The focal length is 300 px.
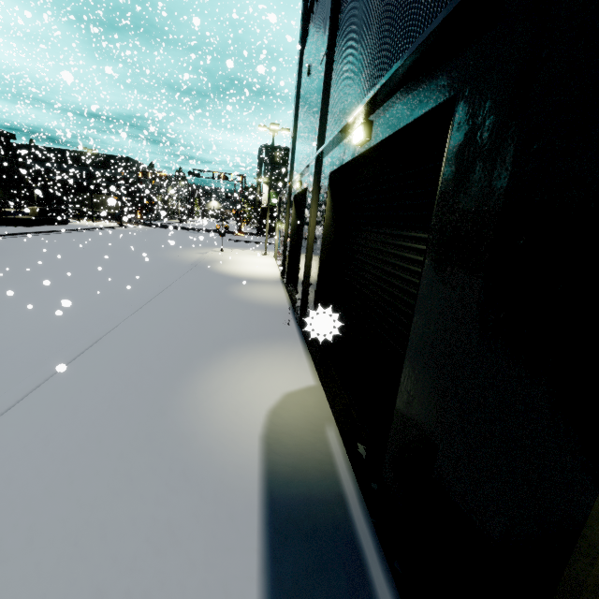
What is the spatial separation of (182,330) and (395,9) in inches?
301

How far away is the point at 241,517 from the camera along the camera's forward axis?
325 cm

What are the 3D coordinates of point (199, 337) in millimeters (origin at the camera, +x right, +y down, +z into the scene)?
(-2594, 986, 7793)

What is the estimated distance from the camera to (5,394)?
4785 mm

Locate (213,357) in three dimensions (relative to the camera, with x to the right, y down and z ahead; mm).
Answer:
(-1943, 1306, 6797)

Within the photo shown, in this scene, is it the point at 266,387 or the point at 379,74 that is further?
the point at 266,387

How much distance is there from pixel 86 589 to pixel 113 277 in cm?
1404

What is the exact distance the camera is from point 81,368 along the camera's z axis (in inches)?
229

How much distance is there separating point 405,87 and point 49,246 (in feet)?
83.9

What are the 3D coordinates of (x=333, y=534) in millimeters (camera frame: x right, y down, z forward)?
(361, 2485, 3162)

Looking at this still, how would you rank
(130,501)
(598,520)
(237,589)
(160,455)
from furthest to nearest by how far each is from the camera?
(160,455) → (130,501) → (237,589) → (598,520)

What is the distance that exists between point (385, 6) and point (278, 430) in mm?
6511

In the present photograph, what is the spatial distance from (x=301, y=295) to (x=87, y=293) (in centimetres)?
842

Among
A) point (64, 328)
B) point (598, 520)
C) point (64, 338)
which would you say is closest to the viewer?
point (598, 520)

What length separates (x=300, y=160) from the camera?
1295 cm

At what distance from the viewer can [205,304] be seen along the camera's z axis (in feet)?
34.7

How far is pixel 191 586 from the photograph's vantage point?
260 cm

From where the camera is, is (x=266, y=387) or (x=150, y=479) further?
(x=266, y=387)

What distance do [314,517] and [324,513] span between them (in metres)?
0.13

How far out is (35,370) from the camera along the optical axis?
5922mm

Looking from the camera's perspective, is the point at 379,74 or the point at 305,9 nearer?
the point at 379,74

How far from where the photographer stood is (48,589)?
2.50 metres

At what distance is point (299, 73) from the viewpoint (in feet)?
47.5
